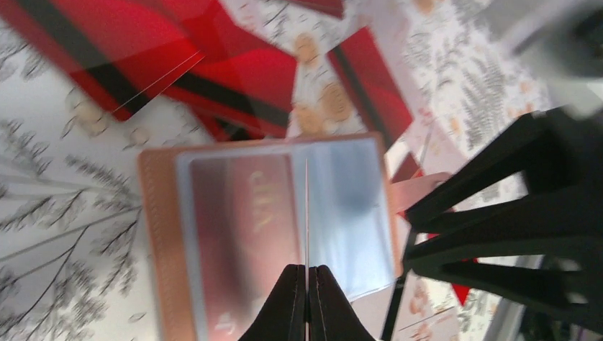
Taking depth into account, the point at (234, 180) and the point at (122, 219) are 5 cm apart.
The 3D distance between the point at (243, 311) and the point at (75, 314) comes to 7 cm.
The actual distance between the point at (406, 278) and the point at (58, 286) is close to 21 cm.
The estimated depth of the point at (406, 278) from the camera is 24 cm.
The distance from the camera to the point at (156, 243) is 13 cm.
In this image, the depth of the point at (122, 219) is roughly 13 cm.
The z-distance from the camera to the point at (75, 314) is 12 cm.
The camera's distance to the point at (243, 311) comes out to 15 cm.
